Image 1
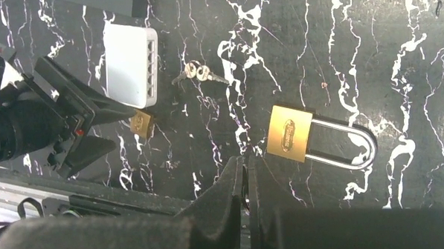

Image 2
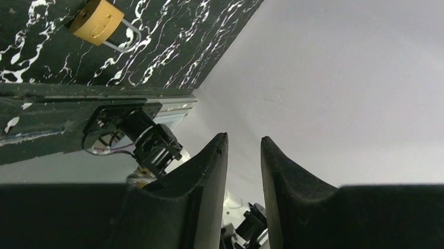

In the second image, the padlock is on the left.
